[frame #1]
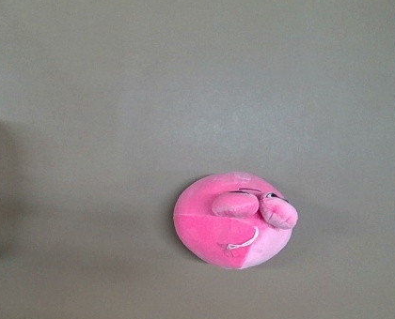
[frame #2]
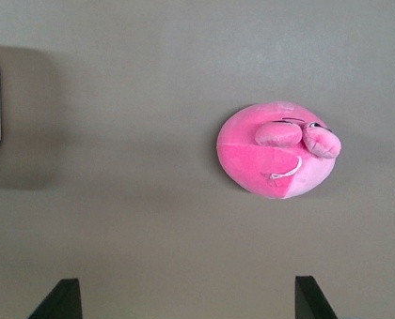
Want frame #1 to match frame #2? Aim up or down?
down
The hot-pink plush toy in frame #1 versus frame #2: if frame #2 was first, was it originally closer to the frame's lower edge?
no
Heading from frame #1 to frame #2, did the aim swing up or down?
down
